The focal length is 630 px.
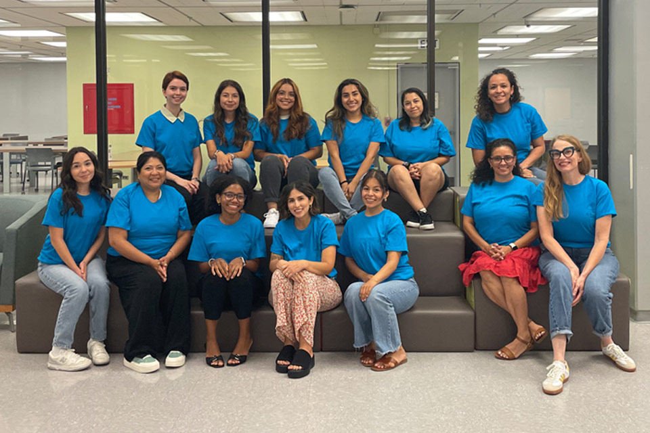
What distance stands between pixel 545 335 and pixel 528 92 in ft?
11.9

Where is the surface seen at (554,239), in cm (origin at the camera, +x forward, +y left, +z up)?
(360, -130, -13)

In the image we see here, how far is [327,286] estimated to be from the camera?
361cm

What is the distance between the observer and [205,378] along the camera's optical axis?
10.8ft

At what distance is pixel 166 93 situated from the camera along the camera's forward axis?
444 centimetres

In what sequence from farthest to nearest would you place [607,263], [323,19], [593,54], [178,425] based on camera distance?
[323,19], [593,54], [607,263], [178,425]

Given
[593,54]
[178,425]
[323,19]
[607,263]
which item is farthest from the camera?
[323,19]

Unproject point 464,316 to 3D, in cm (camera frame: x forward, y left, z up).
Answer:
(369, -81, -59)

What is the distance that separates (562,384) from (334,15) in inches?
184

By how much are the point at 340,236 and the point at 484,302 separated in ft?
3.09

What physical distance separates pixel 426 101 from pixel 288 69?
2.38 meters

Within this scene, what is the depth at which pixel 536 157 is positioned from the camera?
174 inches

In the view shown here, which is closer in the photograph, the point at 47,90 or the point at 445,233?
the point at 445,233

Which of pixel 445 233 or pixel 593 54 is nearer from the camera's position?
pixel 445 233

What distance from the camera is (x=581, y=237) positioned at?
3576mm

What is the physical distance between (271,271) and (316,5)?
3.62 meters

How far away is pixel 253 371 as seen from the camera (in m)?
3.42

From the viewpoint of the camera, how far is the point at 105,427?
269cm

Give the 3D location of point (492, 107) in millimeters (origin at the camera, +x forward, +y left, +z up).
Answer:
(4434, -1174, 761)

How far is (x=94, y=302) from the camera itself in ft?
11.9

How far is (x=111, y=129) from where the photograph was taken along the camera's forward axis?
5648mm

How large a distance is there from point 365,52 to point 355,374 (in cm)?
426

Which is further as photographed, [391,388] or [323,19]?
[323,19]
